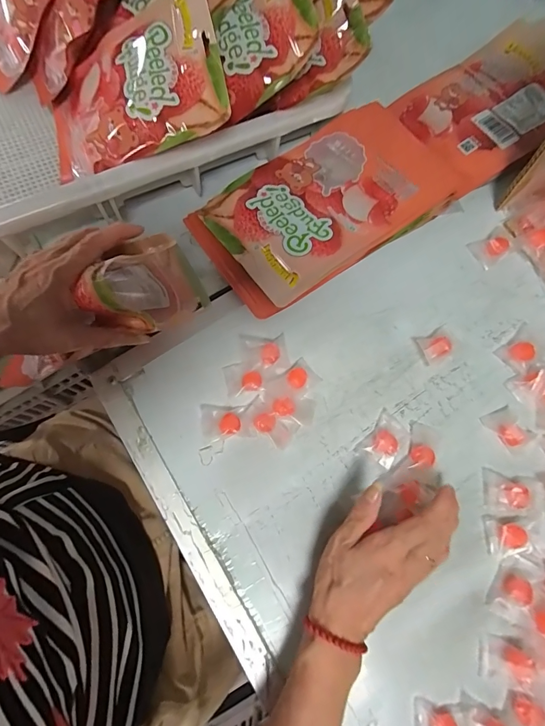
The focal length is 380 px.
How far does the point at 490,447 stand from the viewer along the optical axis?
14.73 inches

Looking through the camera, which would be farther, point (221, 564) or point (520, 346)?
point (520, 346)

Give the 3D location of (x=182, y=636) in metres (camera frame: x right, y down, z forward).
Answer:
(-0.095, 0.290, 0.401)

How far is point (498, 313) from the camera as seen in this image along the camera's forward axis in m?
0.413

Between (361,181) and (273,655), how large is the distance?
18.90 inches

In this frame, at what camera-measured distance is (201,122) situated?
34.6 cm

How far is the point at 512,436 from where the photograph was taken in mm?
364

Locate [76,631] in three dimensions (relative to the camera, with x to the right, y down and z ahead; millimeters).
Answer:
(-144, 198, 278)

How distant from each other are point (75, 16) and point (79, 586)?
546 millimetres

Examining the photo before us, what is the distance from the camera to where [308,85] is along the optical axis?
1.303 ft

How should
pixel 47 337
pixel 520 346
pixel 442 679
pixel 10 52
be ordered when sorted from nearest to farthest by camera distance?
1. pixel 47 337
2. pixel 442 679
3. pixel 520 346
4. pixel 10 52

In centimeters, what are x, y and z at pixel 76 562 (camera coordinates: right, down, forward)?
(-16.5, 16.8, 31.8)

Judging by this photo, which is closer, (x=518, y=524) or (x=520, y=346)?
(x=518, y=524)

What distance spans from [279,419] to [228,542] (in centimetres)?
12.3

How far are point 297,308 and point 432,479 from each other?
0.712 ft

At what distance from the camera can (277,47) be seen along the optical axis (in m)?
0.361

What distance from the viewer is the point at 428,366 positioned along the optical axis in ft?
1.290

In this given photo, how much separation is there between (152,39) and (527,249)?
0.442 m

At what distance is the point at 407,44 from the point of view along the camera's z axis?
25.66 inches

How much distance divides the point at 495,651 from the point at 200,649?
0.933 ft

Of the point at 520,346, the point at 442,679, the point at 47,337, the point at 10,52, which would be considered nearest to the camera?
the point at 47,337

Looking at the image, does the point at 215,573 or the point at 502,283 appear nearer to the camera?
the point at 215,573

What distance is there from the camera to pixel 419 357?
1.301 ft
